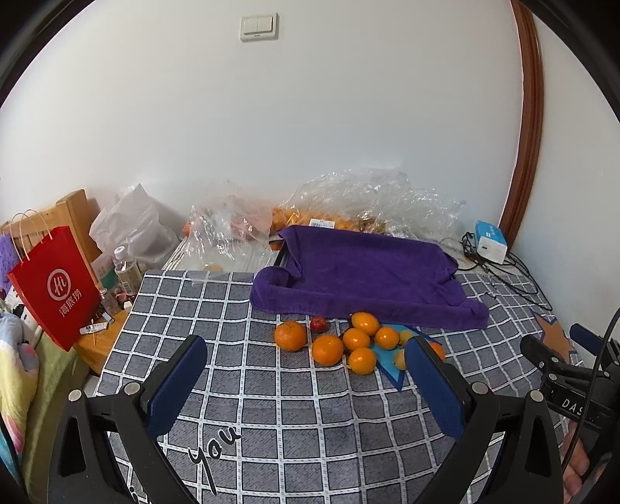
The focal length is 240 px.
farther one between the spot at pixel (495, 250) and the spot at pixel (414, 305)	The spot at pixel (495, 250).
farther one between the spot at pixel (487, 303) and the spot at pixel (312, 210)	The spot at pixel (312, 210).
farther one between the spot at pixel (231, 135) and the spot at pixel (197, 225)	The spot at pixel (231, 135).
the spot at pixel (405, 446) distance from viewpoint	18.8 cm.
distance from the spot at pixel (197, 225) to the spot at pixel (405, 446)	49.0 cm.
